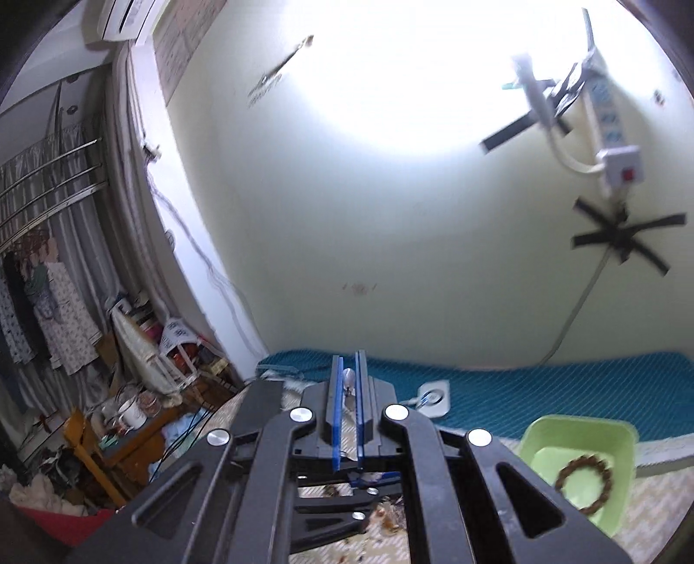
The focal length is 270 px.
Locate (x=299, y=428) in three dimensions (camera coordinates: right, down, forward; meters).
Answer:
(-0.014, 0.039, 0.071)

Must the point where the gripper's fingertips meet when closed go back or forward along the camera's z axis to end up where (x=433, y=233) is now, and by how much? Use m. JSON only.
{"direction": "forward", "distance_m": 0.260}

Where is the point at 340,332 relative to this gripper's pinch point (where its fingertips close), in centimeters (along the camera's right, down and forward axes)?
(-2.0, 5.3, 51.7)

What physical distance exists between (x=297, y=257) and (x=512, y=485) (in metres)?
0.600

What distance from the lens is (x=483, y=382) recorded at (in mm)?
430

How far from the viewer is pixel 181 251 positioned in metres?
0.756

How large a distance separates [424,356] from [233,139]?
68.3 cm

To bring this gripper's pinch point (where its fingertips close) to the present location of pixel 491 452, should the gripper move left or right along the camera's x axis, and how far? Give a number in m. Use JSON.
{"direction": "right", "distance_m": 0.036}

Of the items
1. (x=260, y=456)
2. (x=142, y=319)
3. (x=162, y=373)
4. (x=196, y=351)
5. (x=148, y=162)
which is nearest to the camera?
(x=260, y=456)

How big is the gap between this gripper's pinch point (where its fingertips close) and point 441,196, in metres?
0.318

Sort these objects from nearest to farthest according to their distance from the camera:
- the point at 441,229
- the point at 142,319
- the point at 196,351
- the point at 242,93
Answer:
the point at 441,229
the point at 242,93
the point at 196,351
the point at 142,319

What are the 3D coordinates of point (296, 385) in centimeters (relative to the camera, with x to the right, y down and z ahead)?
(-13.7, 24.0, 67.5)

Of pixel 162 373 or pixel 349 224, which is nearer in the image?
pixel 349 224

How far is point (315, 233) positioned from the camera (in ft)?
1.756

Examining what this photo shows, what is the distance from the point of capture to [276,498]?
42mm

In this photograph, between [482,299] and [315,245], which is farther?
[315,245]

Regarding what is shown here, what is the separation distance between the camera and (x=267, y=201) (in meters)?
0.573

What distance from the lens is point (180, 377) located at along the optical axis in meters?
0.809

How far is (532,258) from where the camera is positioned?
0.309 m

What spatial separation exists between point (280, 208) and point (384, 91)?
343 millimetres

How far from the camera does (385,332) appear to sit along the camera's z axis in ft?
1.826

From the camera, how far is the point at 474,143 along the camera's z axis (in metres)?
0.284

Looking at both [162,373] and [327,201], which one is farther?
[162,373]

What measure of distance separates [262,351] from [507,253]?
865mm

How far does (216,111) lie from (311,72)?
351 mm

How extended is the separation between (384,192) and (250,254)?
469mm

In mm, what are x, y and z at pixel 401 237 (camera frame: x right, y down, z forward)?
(87, -95, 428)
